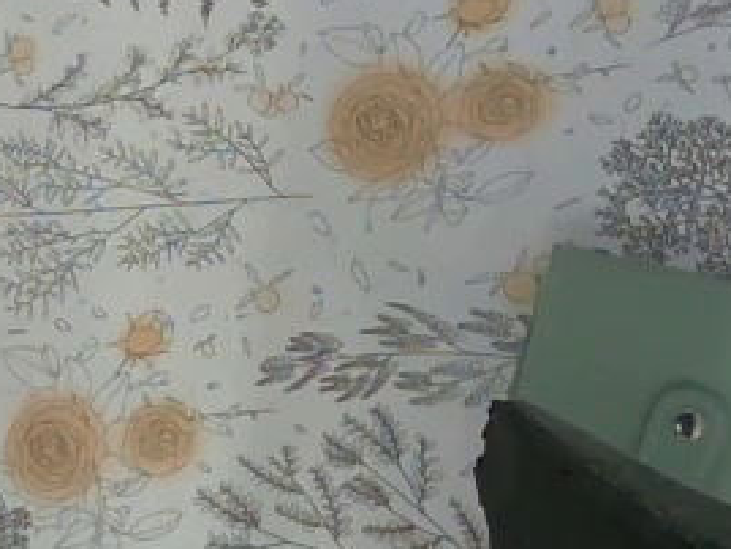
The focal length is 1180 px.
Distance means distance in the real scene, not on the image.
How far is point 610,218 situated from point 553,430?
0.295 m

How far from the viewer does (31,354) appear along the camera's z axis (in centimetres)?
43.8

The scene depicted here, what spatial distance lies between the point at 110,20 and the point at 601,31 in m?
0.186

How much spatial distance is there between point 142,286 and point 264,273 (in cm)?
4.7

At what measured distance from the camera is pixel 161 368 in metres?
0.430

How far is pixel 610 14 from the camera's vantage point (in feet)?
1.430

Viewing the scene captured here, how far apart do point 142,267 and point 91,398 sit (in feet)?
0.174

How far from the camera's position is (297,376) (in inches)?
16.65

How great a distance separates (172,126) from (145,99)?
0.055ft

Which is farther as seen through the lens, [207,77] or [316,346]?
[207,77]

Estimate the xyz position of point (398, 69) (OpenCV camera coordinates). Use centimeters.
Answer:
(1.0, -7.5, 44.2)

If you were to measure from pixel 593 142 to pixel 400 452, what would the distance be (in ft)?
0.414

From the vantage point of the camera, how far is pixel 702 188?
1.375 feet

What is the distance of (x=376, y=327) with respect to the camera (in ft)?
1.390

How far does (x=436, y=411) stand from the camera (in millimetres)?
414

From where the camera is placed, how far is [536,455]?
0.133 m

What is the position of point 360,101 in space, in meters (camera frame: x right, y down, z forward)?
(-0.004, -0.064, 0.442)

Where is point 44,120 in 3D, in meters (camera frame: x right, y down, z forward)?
(-0.129, -0.062, 0.458)

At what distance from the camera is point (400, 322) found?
423 millimetres
